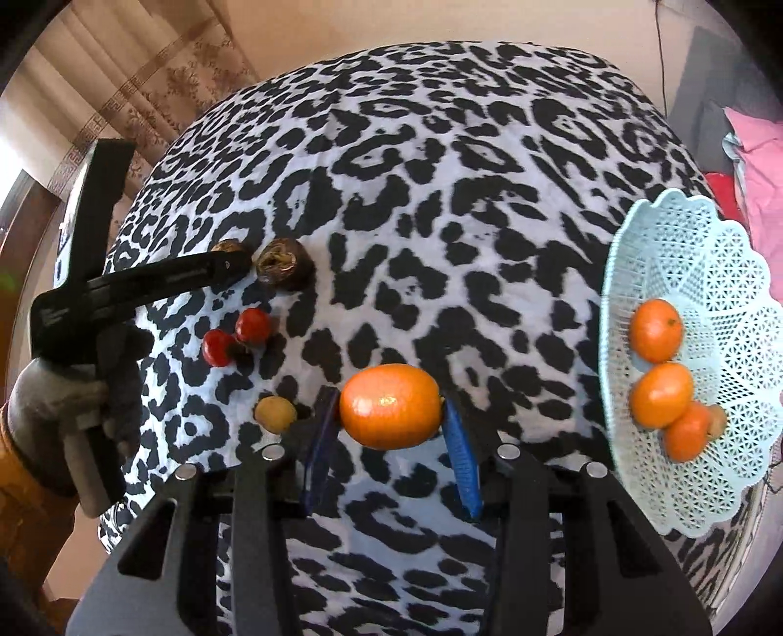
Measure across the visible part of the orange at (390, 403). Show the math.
Real size ≈ 3.2 cm
Edges: (386, 364), (396, 449)
Size in pixels = √((396 - 386)² + (449 - 364)²) = 86 px
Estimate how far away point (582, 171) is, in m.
0.185
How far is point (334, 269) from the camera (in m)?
0.210
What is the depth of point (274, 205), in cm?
23.7
